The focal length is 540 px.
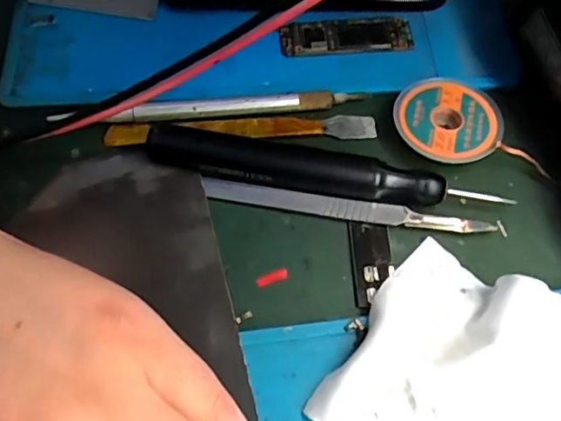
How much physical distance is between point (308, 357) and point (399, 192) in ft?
0.25

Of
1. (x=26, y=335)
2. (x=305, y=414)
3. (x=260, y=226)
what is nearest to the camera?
(x=26, y=335)

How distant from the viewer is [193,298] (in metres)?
0.20

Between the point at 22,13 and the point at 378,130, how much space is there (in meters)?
0.19

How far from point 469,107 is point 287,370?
0.14 metres

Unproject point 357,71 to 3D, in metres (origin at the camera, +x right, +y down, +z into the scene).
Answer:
(0.035, -0.065, 0.254)

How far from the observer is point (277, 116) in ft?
0.79

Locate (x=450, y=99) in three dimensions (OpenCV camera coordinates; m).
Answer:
(0.073, -0.048, 0.239)

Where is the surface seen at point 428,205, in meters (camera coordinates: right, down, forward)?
(0.061, -0.002, 0.227)

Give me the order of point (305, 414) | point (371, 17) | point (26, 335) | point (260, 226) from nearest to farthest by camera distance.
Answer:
1. point (26, 335)
2. point (305, 414)
3. point (260, 226)
4. point (371, 17)

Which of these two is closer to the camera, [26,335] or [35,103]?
[26,335]

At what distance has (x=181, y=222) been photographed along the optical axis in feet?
0.72

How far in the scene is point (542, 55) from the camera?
22.5 cm

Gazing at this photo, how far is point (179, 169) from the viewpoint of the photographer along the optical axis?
23.0 cm

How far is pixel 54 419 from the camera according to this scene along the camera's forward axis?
126mm

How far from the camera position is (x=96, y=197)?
0.740 feet

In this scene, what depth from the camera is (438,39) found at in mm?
264

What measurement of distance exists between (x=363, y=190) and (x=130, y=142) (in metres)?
0.10

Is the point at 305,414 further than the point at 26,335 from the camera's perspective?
Yes

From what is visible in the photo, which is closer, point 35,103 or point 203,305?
point 203,305

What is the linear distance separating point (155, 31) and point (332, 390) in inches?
7.56

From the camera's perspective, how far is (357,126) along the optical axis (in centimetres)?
24.5

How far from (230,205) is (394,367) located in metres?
0.09
